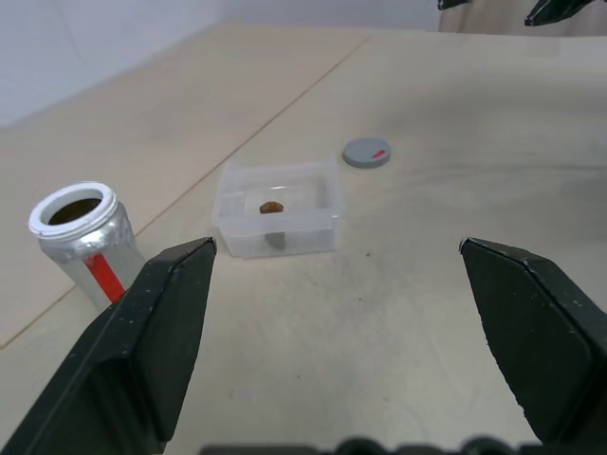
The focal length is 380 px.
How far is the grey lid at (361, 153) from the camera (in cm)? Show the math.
Actual size: about 4.8 cm
Edges: (341, 153), (390, 153)
Size in pixels = 390 - 341 = 49 px
Distance from the camera = focal length * actual size / size in pixels = 380 * 4.8 / 49 = 37.2 cm
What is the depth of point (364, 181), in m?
0.353
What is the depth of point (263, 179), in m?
0.370
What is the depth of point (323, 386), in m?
0.214
